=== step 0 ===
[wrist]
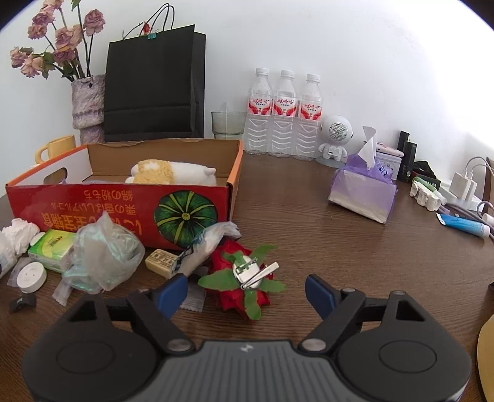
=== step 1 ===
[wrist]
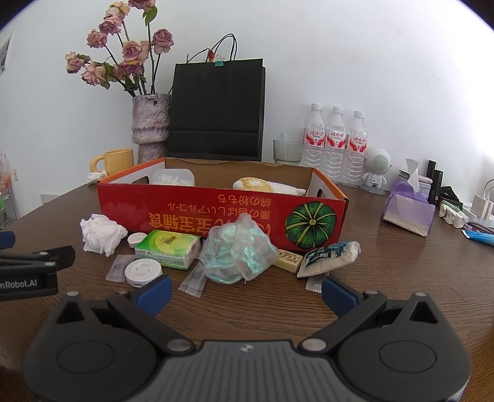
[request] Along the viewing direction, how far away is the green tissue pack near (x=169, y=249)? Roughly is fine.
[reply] Roughly 237 millimeters.
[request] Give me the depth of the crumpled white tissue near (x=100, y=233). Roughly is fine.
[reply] Roughly 246 millimeters.
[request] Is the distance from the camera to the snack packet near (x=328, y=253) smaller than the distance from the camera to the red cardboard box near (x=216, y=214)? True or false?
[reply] True.
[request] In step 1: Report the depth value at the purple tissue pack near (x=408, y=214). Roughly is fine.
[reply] Roughly 356 millimeters.
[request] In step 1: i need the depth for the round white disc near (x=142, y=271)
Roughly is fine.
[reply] Roughly 217 millimeters.
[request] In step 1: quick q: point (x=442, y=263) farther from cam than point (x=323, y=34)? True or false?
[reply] False.
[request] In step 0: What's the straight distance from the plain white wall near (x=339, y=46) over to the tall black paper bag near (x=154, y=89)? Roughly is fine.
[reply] Roughly 488 millimeters.
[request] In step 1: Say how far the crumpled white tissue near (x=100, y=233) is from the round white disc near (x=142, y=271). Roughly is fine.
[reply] Roughly 89 millimeters.
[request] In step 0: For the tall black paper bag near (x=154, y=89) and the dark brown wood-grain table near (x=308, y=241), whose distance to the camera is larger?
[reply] The tall black paper bag.
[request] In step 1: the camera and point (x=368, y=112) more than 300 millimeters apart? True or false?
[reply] True.
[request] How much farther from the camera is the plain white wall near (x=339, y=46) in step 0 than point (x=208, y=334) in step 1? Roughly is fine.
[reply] 270 millimeters.
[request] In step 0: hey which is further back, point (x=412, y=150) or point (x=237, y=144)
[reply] Point (x=412, y=150).
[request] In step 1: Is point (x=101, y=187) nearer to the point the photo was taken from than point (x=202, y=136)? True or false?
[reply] True.
